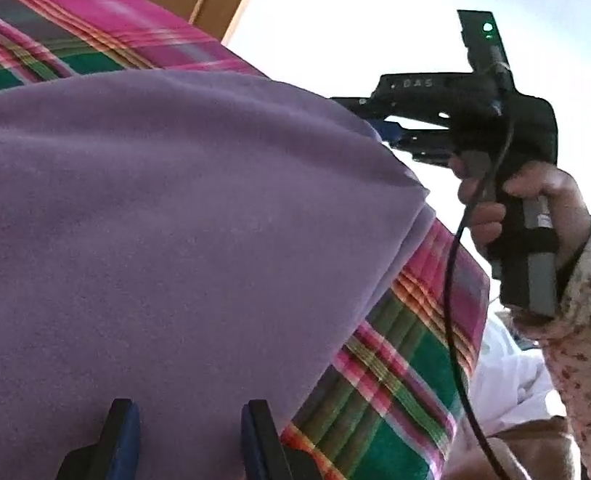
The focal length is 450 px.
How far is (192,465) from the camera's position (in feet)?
0.372

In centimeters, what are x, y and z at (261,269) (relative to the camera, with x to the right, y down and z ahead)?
(-1.3, 1.2, 17.6)

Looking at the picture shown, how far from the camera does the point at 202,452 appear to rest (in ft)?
0.385

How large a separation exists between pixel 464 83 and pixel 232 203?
0.180 meters

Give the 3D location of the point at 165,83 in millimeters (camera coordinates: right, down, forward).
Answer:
(-62, -81, 213)

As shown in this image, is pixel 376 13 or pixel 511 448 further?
pixel 376 13

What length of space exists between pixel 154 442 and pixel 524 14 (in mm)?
1451

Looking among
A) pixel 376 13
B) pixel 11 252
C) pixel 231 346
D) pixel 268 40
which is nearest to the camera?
pixel 11 252

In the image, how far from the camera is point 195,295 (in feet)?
0.494

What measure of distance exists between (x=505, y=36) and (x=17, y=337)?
4.749 ft

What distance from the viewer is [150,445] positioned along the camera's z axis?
110 mm

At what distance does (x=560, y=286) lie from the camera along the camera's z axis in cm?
26.2

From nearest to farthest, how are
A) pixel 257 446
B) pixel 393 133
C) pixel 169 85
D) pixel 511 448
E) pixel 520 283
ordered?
pixel 257 446, pixel 169 85, pixel 520 283, pixel 393 133, pixel 511 448

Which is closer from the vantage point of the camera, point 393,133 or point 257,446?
point 257,446

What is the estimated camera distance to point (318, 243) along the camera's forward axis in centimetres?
20.8

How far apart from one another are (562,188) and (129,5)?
39.2cm

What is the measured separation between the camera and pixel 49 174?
14.3 centimetres

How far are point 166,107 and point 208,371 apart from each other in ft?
0.437

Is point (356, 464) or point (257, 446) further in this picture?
point (356, 464)

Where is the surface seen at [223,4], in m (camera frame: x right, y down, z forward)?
(-0.184, -0.736, 1.251)

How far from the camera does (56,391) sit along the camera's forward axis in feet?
0.339

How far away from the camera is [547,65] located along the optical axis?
1.139 meters

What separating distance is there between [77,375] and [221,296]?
0.197ft
